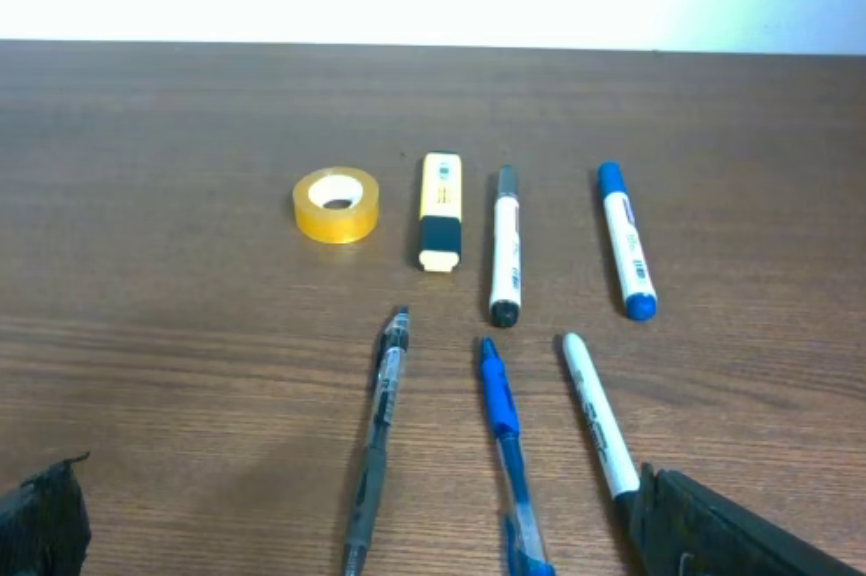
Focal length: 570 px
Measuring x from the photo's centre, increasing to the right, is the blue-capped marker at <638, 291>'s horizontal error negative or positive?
positive
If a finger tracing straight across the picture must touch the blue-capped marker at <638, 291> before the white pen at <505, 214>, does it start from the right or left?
right
